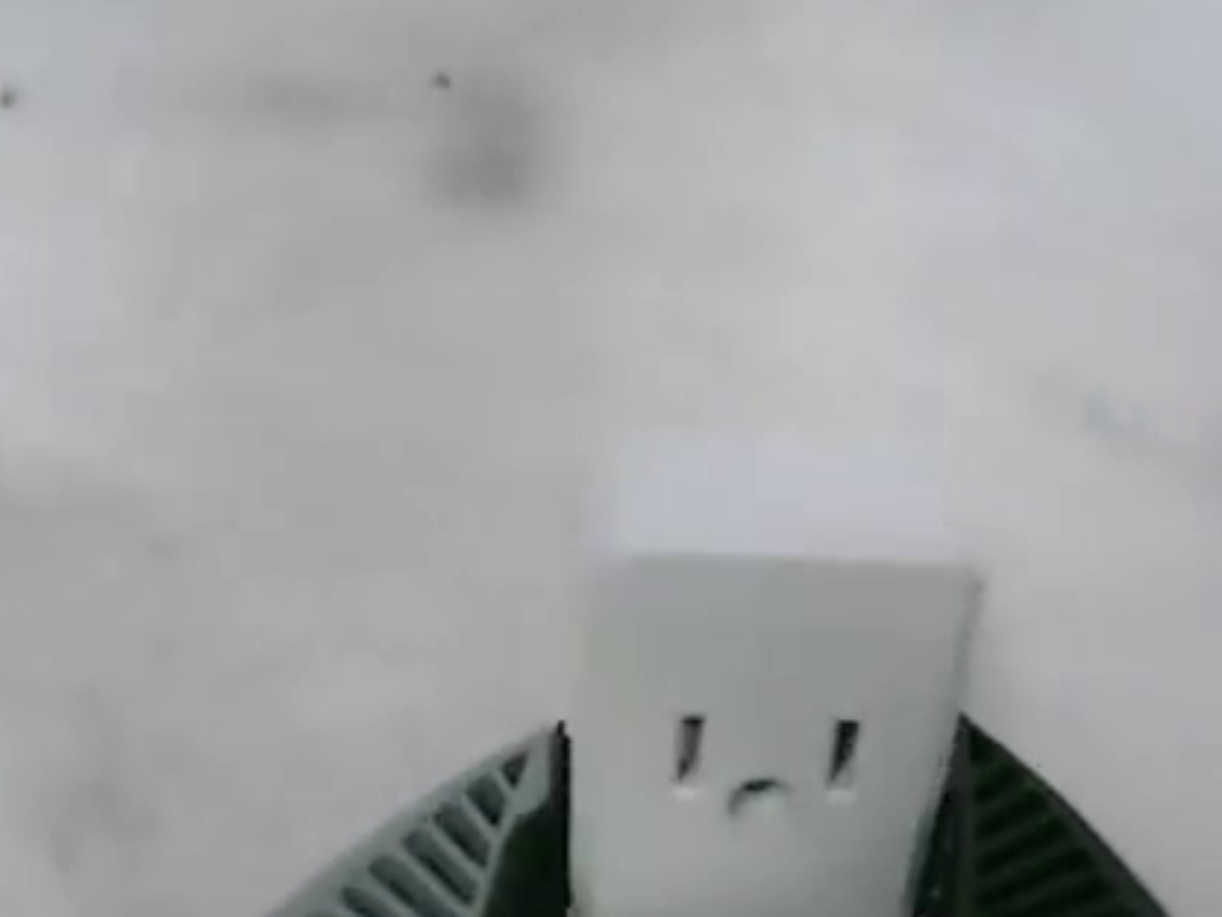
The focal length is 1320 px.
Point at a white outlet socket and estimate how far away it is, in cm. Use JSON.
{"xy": [782, 589], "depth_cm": 10.0}
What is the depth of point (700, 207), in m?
0.121
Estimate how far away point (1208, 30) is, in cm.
11.4
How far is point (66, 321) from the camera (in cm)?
12.8
